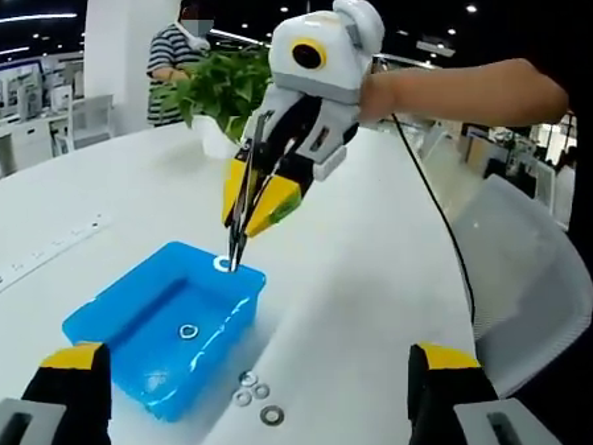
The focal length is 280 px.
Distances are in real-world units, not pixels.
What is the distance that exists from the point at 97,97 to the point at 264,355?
8.648ft

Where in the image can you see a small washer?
(222, 263)

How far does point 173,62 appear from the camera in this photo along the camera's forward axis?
1.180 meters

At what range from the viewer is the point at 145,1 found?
2080 millimetres

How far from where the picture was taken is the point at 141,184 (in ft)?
1.817

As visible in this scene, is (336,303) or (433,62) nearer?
(336,303)

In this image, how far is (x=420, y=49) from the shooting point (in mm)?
4441

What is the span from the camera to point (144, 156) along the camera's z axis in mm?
743

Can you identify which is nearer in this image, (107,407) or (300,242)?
(107,407)

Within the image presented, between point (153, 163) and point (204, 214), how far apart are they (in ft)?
1.171

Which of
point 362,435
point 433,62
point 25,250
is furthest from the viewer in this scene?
point 433,62

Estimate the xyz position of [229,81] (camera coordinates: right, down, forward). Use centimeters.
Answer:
(-15.4, -34.4, 60.1)

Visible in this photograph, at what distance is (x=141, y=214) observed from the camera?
1.442ft

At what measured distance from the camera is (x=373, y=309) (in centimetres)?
31.9

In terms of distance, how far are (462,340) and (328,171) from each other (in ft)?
0.891

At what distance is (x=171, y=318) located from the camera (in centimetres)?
25.7

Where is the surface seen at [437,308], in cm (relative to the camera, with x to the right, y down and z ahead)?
(19.5, 11.4, 33.1)

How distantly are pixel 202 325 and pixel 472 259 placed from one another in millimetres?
444
